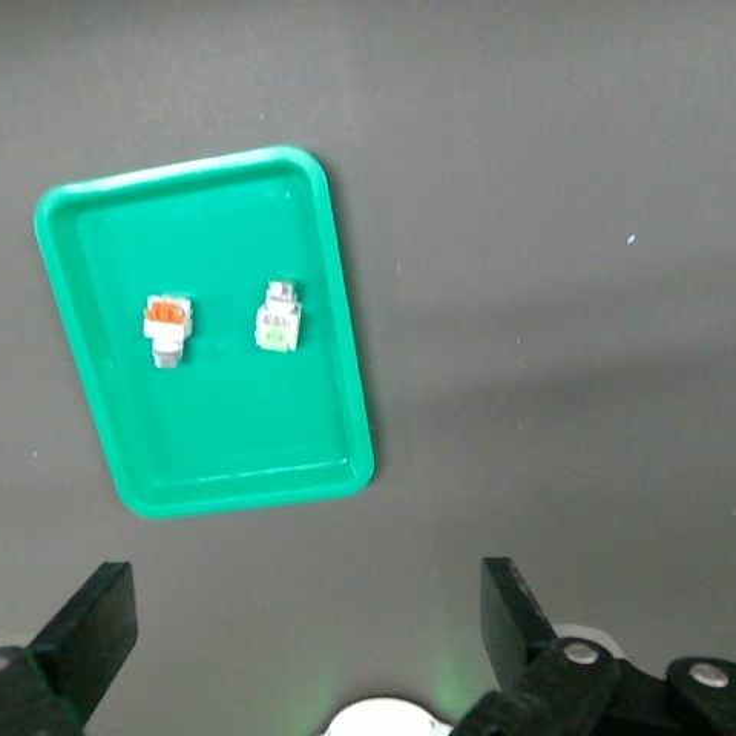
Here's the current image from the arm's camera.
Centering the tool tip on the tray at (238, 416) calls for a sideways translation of 101 mm left.
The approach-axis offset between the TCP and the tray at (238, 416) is 437 mm.
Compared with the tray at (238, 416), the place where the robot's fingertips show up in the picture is lower.
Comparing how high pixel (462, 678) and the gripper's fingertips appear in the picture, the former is lower.
